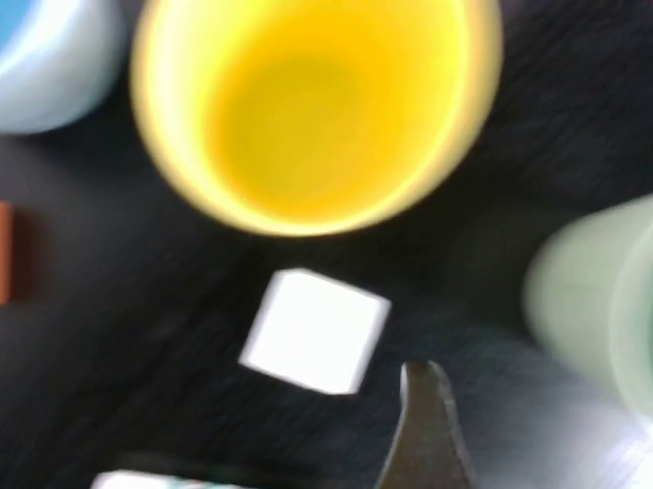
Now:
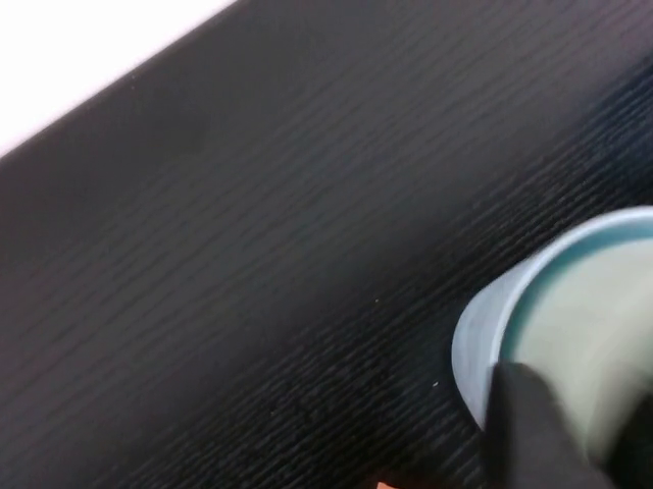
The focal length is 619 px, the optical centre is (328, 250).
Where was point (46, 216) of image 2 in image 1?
out of view
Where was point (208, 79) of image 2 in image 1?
out of view
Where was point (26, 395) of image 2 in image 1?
out of view
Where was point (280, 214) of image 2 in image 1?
out of view
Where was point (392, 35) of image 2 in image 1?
out of view
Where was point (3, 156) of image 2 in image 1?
out of view
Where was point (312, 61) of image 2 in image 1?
out of view
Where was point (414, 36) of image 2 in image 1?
out of view
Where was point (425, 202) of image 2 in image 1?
out of view
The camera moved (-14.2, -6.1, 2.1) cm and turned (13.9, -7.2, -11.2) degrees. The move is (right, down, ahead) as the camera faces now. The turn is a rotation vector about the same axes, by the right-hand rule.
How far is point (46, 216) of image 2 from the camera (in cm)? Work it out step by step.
In image 1: out of view, so can't triangulate
Estimated depth ≈ 25.9 cm
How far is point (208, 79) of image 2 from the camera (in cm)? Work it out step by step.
In image 1: out of view, so can't triangulate
Estimated depth ≈ 27.6 cm
